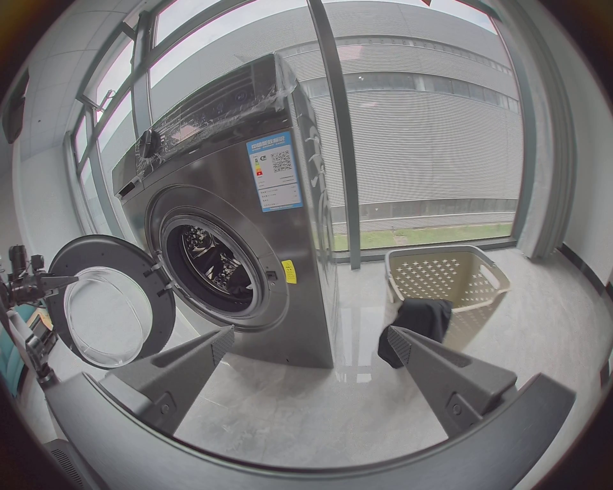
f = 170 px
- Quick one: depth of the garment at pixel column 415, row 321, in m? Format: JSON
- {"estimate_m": 0.309}
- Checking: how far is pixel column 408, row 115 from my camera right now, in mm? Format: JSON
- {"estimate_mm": 673}
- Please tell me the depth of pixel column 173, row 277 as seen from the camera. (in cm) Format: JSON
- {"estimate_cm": 43.5}
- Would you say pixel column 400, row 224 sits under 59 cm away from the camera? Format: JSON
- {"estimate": false}
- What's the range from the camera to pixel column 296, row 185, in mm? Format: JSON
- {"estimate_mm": 229}
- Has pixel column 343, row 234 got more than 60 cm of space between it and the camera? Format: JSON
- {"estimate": true}
